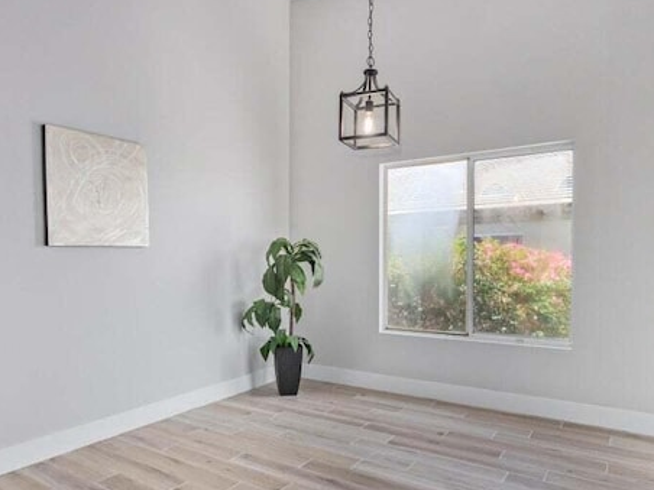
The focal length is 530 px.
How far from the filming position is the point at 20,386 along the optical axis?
9.70 ft

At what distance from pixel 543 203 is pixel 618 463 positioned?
6.23 feet

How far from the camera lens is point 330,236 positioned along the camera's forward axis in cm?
505

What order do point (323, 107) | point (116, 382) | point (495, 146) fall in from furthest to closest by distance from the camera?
point (323, 107) → point (495, 146) → point (116, 382)

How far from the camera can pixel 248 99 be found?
470 cm

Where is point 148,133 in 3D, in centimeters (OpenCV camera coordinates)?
(-130, -81, 374)

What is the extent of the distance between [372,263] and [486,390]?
4.70 feet

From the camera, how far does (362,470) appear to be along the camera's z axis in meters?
3.04

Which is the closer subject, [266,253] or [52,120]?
[52,120]

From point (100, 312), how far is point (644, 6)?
4.29m

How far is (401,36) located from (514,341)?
2759 mm

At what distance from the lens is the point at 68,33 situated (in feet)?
10.5

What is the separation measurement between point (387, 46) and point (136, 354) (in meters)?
3.34

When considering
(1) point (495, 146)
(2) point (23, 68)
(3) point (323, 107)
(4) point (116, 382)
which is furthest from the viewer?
(3) point (323, 107)

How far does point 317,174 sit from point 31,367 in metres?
3.01

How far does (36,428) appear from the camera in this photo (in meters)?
3.03

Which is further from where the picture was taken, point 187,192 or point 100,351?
point 187,192

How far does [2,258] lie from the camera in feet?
9.38

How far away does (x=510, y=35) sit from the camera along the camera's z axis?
4.24 metres

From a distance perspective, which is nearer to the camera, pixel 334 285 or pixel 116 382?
pixel 116 382

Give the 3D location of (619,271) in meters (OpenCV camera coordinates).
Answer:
(2.08, 0.19, 3.87)

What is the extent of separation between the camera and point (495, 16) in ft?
14.1

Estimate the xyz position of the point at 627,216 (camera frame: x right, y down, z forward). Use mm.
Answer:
(2120, -205, 3852)
